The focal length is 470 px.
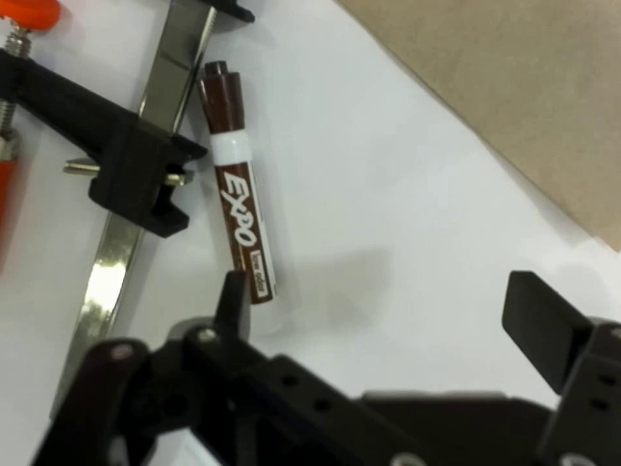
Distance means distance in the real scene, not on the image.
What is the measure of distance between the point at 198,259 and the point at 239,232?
0.034m

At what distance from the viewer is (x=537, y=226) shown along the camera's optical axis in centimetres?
20.0

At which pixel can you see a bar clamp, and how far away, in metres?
[127, 162], 0.185 metres

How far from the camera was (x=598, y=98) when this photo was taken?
0.600ft

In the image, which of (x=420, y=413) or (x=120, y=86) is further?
(x=120, y=86)

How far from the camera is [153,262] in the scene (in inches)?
8.84

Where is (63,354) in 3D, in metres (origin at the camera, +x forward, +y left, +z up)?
(0.249, 0.133, -0.065)

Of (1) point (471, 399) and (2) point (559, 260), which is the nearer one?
(1) point (471, 399)

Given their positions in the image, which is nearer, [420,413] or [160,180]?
[420,413]

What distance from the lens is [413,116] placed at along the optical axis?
19.2 centimetres

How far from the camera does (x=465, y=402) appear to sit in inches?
3.78

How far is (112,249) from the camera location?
0.689ft

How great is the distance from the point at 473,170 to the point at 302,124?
72 millimetres

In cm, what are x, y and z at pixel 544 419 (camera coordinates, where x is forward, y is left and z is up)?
(8.9, -4.3, -3.4)

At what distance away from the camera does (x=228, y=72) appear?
0.611 feet

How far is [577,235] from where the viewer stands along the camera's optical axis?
0.656 ft

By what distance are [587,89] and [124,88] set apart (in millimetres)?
184

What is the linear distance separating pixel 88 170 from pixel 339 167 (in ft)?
0.348
